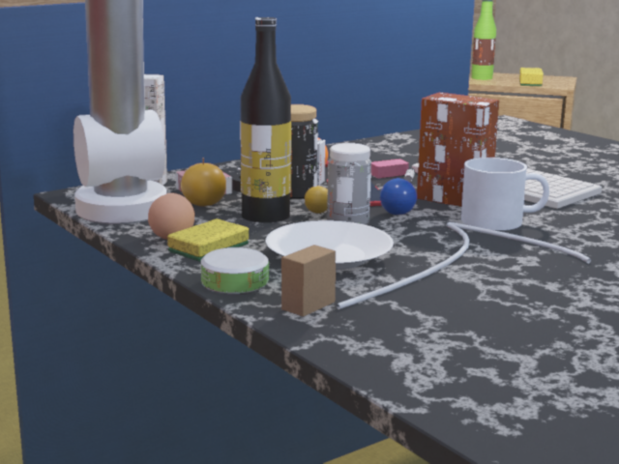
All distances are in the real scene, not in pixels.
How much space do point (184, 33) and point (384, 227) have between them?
63.2 centimetres

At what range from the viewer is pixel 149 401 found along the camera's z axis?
2.039 m

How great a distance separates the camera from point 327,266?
1177 millimetres

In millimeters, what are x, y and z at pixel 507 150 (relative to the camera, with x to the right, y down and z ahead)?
(387, -160, 1952)

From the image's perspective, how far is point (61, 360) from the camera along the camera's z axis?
188.7 centimetres

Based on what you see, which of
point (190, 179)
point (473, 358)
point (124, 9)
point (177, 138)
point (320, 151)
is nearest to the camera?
point (473, 358)

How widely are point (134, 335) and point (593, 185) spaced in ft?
3.034

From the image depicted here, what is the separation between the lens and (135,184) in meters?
1.500

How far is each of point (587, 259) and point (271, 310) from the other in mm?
462

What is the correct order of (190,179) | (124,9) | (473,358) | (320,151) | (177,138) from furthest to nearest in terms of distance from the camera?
1. (177,138)
2. (320,151)
3. (190,179)
4. (124,9)
5. (473,358)

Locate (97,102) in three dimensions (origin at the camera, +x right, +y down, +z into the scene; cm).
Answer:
(-31.4, -19.1, 145.1)

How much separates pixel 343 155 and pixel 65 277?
68.3 centimetres

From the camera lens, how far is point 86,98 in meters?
1.775

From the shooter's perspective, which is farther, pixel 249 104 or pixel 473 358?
pixel 249 104

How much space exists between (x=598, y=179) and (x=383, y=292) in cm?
69.0

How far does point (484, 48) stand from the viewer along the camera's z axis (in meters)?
2.770

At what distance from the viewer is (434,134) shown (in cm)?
158.0

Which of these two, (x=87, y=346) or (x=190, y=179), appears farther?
(x=87, y=346)

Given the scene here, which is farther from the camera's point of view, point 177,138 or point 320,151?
point 177,138

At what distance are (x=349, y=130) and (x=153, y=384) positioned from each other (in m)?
0.690

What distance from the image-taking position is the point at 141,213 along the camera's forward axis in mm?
1485

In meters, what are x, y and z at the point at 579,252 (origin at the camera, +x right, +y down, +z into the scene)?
(0.376, 0.029, 1.391)

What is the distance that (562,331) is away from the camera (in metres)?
1.137
